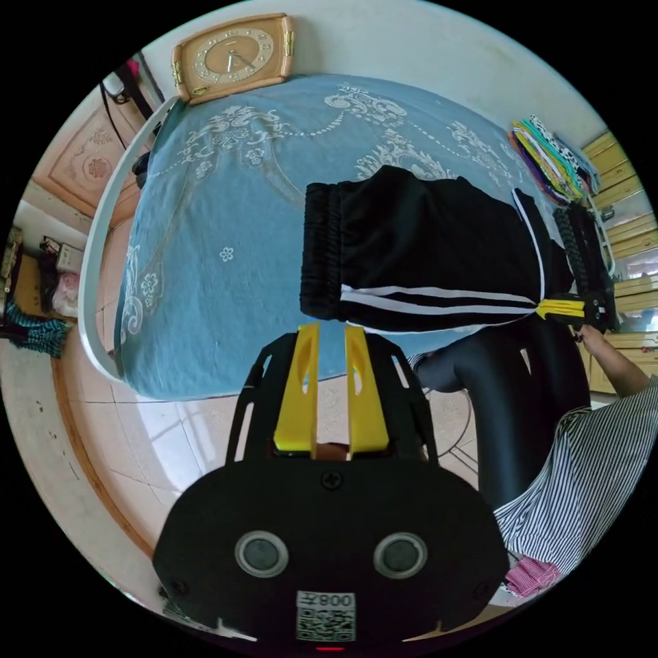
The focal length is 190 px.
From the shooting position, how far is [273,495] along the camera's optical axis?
42 mm

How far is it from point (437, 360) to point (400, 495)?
1.438 ft

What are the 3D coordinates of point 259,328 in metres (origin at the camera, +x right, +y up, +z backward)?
(-0.092, 0.007, -0.239)

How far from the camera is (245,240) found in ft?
0.79

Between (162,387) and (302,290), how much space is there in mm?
259

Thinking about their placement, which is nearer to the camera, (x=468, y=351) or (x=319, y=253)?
(x=319, y=253)

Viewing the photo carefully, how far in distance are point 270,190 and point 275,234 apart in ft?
0.29

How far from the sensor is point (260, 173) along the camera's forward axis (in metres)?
0.25

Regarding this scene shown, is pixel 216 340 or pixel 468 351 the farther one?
pixel 468 351

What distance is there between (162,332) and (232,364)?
12.8 cm

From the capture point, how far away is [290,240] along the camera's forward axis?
24.8 centimetres

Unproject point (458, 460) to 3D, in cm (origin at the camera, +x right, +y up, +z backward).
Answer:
(74.5, -73.3, -83.1)

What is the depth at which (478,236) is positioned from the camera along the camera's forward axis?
26.1cm

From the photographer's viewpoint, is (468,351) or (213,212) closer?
(213,212)

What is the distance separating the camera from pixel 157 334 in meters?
0.22

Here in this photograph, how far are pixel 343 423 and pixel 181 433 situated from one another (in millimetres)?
825

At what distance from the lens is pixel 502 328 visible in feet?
0.94

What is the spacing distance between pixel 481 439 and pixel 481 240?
0.37m

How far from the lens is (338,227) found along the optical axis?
0.21m

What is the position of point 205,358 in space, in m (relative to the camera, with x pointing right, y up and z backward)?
(-0.170, -0.032, -0.229)

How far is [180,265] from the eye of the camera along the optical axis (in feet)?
0.75
